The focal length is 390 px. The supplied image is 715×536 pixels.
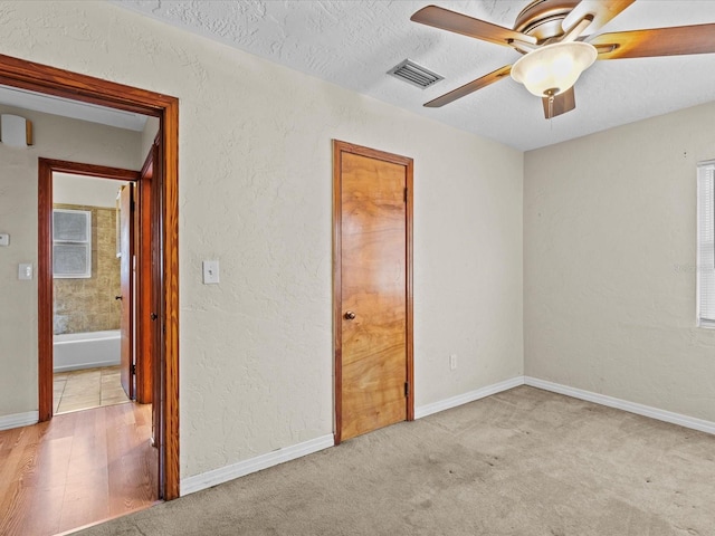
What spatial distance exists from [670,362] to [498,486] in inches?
80.2

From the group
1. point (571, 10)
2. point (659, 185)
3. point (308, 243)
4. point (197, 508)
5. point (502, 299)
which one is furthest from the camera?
point (502, 299)

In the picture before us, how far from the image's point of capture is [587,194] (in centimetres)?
363

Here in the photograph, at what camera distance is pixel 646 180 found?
3.26 m

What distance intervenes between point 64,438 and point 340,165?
9.34ft

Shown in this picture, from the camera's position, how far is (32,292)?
309 centimetres

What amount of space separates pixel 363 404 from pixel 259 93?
88.2 inches

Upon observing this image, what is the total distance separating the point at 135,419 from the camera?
3.25 meters

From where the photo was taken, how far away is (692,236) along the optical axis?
119 inches

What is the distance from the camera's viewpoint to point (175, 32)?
2057 millimetres

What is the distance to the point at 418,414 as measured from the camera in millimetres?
3176

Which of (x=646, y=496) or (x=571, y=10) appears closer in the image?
(x=571, y=10)

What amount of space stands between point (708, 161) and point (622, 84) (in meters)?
1.02

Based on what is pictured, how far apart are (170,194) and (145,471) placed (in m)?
1.73

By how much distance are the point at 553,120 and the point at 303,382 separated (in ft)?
9.62

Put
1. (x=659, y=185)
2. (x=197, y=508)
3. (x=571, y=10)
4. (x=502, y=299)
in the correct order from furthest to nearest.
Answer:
(x=502, y=299), (x=659, y=185), (x=197, y=508), (x=571, y=10)

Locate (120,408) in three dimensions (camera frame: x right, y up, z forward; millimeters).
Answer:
(-2160, -1276, 3510)

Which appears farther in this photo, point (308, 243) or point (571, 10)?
point (308, 243)

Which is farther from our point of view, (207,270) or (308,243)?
(308,243)

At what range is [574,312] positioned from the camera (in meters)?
3.74

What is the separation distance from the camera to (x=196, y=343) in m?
2.15

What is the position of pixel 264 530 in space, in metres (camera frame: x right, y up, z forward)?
(-0.44, -1.25, 1.83)

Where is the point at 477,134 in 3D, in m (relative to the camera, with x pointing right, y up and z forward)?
(1.14, 1.27, 3.66)
